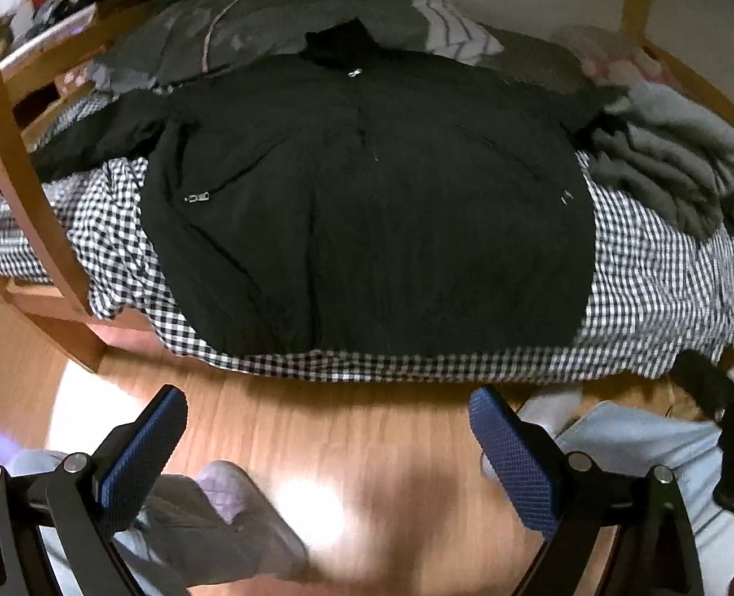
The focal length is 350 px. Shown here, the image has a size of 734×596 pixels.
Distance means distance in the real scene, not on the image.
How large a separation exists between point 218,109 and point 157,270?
0.269 m

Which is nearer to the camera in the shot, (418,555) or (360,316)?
(360,316)

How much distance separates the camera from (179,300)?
318mm

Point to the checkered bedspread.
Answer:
[662, 282]

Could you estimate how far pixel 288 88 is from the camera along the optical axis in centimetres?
47.3

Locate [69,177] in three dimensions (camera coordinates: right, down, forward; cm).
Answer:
(-46.8, -19.5, 36.9)

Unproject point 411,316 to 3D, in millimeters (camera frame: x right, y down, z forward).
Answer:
(45, 18, 344)

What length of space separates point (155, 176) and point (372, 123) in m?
0.273

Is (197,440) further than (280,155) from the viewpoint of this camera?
Yes

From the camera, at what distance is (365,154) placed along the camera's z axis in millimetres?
353

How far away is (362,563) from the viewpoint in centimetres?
53.5

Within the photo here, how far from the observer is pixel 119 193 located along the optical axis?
352mm

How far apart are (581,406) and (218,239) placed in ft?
2.761

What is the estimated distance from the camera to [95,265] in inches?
13.58

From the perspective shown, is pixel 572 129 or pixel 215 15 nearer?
pixel 572 129

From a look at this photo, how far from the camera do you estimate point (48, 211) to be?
0.955 ft

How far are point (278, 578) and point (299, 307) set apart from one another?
586 millimetres

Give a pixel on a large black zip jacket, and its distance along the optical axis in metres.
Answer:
[368, 203], 0.329 metres

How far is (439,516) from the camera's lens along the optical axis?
590 millimetres
